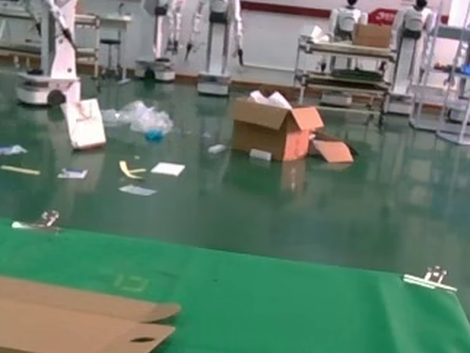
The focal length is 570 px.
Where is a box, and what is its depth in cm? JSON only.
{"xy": [263, 127], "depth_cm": 434.8}
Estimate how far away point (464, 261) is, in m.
2.985
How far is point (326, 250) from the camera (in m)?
2.948
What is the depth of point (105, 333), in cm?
57.6
